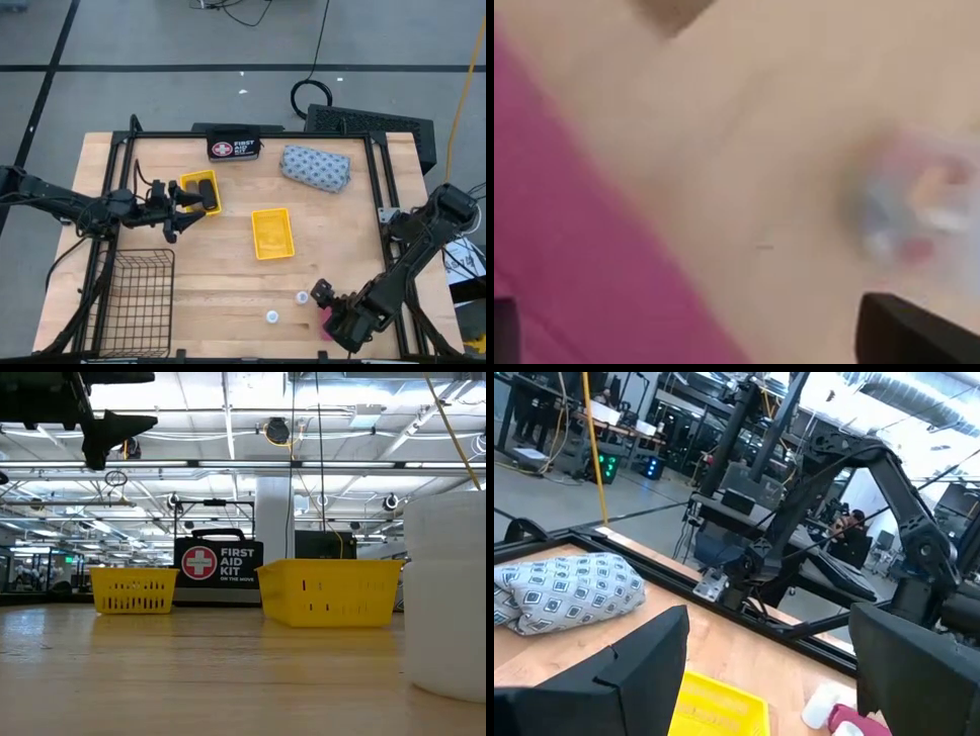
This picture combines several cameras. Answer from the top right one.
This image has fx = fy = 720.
In this picture, how far from the camera is the spot at <661, 216>? Tell me briefly.
Answer:
Close to 15.7 cm.
please estimate depth for the spot at <910, 96>
Tell me briefly.
Answer:
Depth: 17.8 cm.
What depth would a depth sensor at the camera report for the spot at <832, 189>? Answer in a sentence.
Answer:
Its depth is about 17.2 cm.
Judging from the image, how far is the spot at <910, 96> from the spot at <832, 189>? Tell me briefly.
Answer:
2.9 cm
